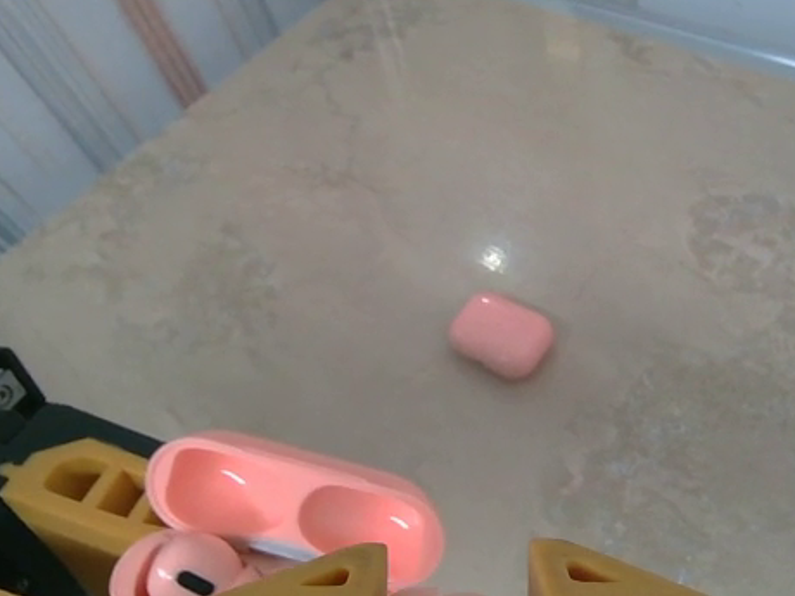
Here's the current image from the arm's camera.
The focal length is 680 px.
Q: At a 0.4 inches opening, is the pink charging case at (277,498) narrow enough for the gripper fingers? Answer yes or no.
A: No.
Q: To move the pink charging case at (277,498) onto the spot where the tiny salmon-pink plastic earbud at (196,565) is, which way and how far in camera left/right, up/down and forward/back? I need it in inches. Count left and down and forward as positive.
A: (0.5, 0.4, -0.4)
